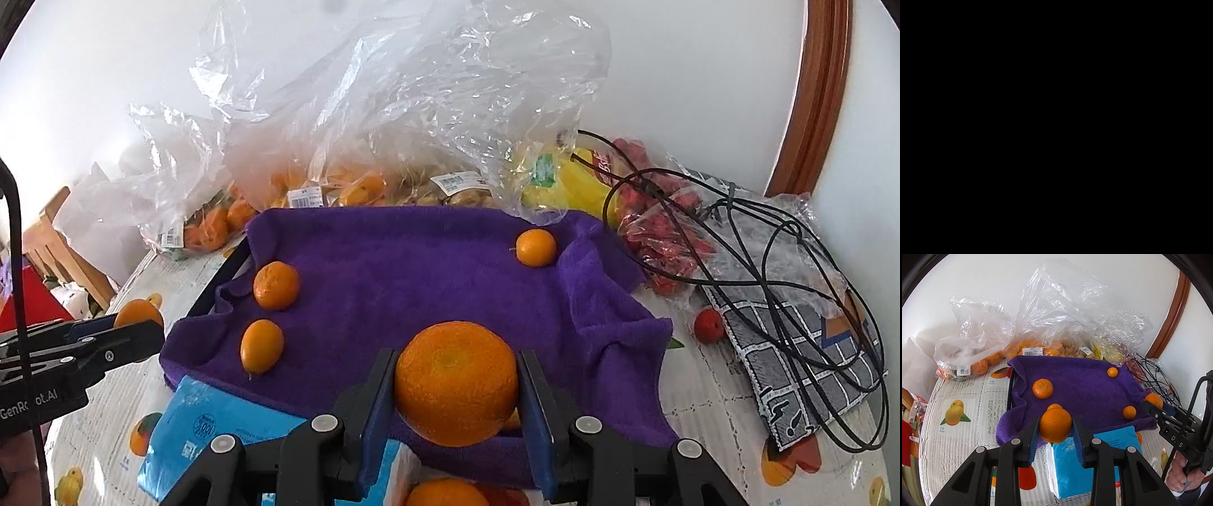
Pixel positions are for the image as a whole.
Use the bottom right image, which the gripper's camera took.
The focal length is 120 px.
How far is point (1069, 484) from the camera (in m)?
0.108
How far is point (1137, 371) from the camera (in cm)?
34.7
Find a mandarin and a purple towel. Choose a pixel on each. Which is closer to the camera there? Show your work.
Mandarin: pixel (1042, 389), depth: about 23.3 cm
Purple towel: pixel (1082, 387), depth: about 29.4 cm
Compare the depths: 23.3 < 29.4
Closer: mandarin
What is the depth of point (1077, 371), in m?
0.330
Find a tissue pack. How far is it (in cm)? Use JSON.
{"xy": [1073, 473], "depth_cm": 11.8}
